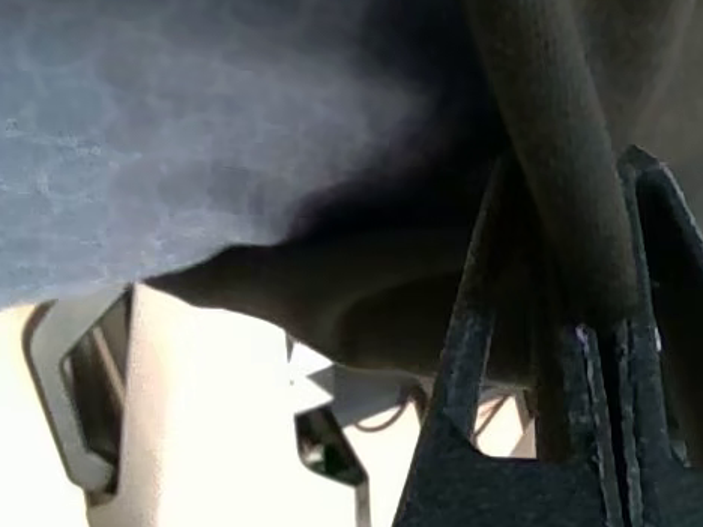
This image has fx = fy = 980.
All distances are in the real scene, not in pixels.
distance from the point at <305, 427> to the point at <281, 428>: 4.9 centimetres.
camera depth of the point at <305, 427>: 68.8 centimetres.
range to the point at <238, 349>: 58.8 centimetres.
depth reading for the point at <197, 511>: 64.4 centimetres.
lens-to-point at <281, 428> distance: 64.2 centimetres.
